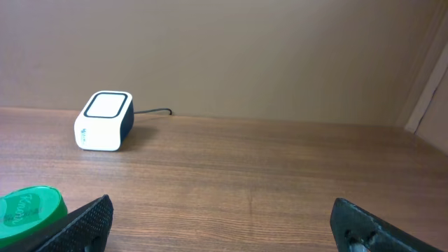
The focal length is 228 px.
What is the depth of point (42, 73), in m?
0.58
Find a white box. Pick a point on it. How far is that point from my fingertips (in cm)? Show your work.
Where the fingertips would meet: pixel (221, 208), depth ~ 9.5 cm
White box: pixel (105, 120), depth ~ 44.3 cm
Ahead = object depth - fingertip depth = 44.3 - 9.5 = 34.8 cm
Right of the fingertips ~ -22.8 cm
Down from the fingertips ~ -4.3 cm
Straight-line distance = sqrt(ahead**2 + right**2 + down**2) = sqrt(34.8**2 + (-22.8)**2 + (-4.3)**2) = 41.8 cm
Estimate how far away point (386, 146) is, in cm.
54.7
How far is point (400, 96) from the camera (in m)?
0.61
